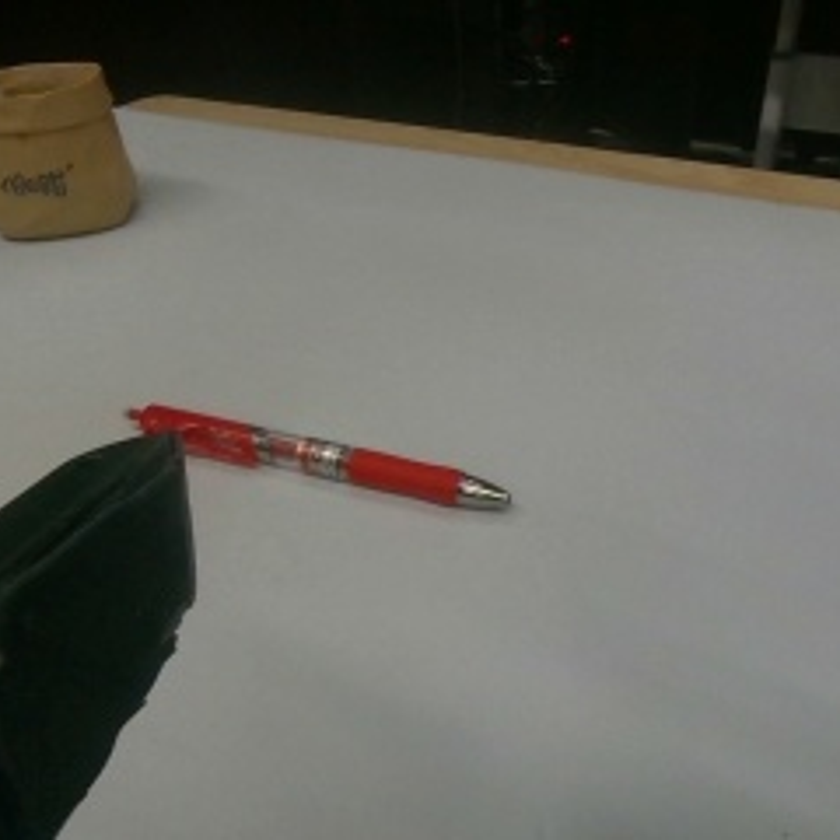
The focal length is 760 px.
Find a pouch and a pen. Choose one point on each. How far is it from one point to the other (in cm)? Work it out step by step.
Pouch: pixel (50, 148), depth ~ 39.6 cm
Pen: pixel (316, 460), depth ~ 25.2 cm
Offset in the image plane ~ 23.1 cm
Depth offset = 39.6 - 25.2 = 14.4 cm
Distance = sqrt(offset in the image plane**2 + depth offset**2) = sqrt(23.1**2 + 14.4**2) = 27.2 cm
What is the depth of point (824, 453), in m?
0.253
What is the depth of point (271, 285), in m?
0.366
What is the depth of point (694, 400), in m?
0.278
